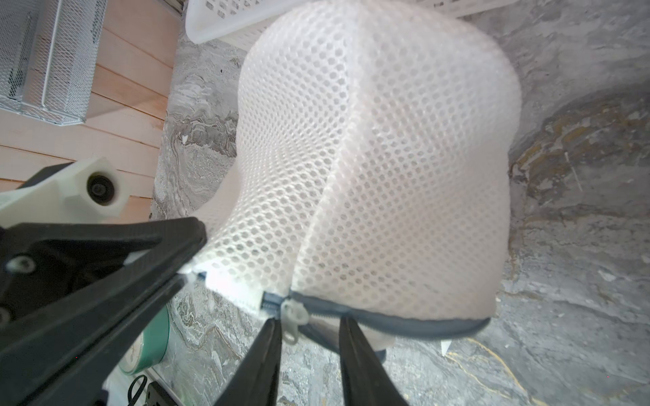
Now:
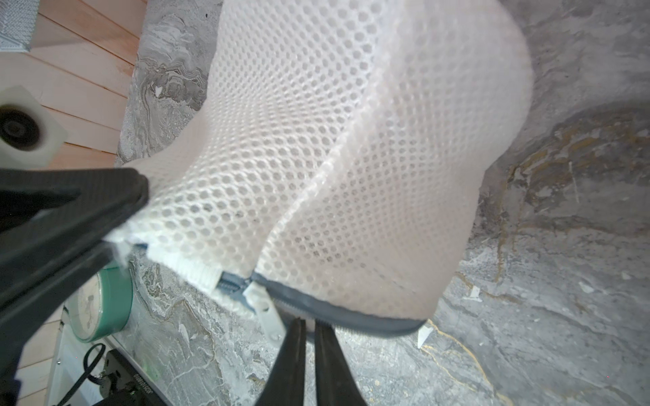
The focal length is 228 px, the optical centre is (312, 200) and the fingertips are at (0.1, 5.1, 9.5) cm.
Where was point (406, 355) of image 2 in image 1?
[431, 364]
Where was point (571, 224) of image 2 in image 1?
[578, 212]
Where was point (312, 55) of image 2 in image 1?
[303, 100]
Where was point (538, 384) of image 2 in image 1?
[575, 385]
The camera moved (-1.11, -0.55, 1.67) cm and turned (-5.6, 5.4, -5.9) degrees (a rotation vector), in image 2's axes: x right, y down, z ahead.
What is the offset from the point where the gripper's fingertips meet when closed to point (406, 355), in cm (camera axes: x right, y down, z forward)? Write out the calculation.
In image 1: (431, 364)
Lens distortion: small, but non-square pixels can throw off triangulation
Depth ≈ 18.6 cm
Right of the camera ≈ 7.7 cm
Down from the camera ≈ 11.8 cm
From the fingertips = (right, down, depth) − fingertips = (7.7, 11.8, 18.6) − (0.1, 5.1, 9.5) = (7.6, 6.7, 9.1) cm
Between the fingers? no
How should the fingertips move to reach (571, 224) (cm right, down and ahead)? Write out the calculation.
In image 1: (578, 212)
Lens distortion: small
Corrected for the turn = (578, 212) rotated by (5.6, -5.4, 5.9) degrees = (530, 213)
Disparity in x = 530 − 571 = -41 px
Pixels from centre = 530 − 312 = 218 px
Depth = (focal length × move right − pixels from centre × move ahead) / disparity = (228 × (-1.11) − 218 × 1.67) / (-41) = (-253.08 − 364.06) / (-41) = -617.14 / (-41) = 15.1 cm
Right of the camera ≈ 17.3 cm
Down from the camera ≈ 1.5 cm
From the fingertips = (right, down, depth) − fingertips = (17.3, 1.5, 15.1) − (0.1, 5.1, 9.5) = (17.2, -3.6, 5.6) cm
Between the fingers? no
